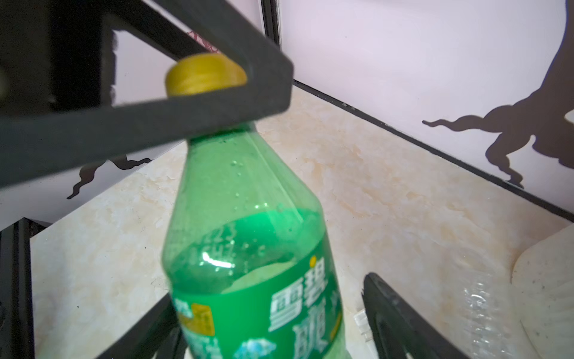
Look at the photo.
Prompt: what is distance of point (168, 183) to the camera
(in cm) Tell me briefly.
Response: Depth: 44.9 cm.

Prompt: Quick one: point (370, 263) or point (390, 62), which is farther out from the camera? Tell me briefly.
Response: Point (390, 62), by depth.

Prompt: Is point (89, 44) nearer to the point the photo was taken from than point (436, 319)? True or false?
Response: True.

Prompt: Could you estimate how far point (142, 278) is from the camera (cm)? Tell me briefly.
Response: Roughly 33.4 cm from the viewpoint.

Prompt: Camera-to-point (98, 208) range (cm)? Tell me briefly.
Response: Estimated at 43.0 cm.

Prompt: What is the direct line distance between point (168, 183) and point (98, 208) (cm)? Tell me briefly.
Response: About 14.8 cm, straight-line.

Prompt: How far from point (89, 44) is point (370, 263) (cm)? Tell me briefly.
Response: It's about 36.1 cm.

